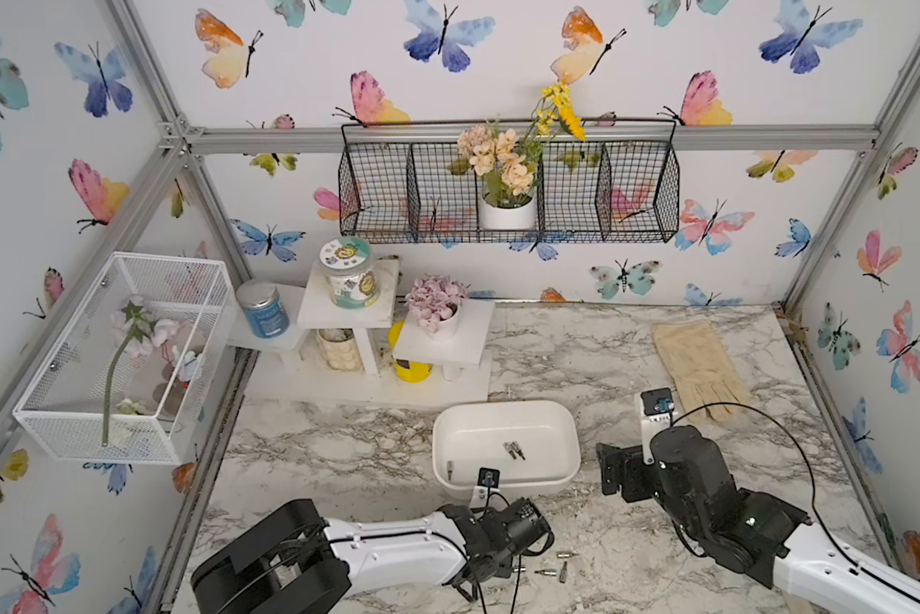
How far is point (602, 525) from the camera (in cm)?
92.3
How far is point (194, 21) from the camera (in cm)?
83.7
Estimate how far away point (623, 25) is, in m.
0.853
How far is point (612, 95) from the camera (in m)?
0.940
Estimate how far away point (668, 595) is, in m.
0.851
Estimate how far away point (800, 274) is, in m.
1.195
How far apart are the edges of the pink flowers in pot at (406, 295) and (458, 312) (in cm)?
8.8
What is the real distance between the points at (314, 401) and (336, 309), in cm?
24.8
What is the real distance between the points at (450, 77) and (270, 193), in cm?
40.5
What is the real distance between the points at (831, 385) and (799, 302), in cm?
20.0
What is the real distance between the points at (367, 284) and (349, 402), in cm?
28.7
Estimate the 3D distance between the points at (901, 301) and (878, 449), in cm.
27.9
